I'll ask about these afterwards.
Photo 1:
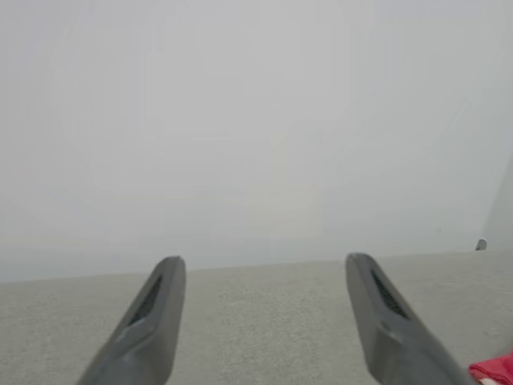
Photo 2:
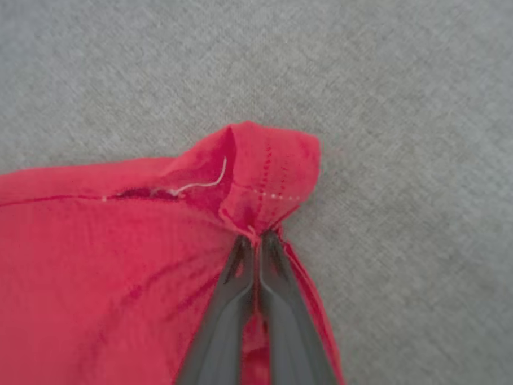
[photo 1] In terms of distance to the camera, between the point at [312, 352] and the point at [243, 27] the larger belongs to the point at [243, 27].
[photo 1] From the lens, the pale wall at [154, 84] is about 45.4 cm away.
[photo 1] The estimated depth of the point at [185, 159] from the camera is 49.8 cm.
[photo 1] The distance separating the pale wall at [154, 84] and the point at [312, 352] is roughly 32.9 cm.
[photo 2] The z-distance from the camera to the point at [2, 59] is 10.5 cm.
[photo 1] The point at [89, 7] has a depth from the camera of 40.5 cm.
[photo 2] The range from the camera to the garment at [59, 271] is 9.9 cm.
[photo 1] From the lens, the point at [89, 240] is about 49.7 cm away.
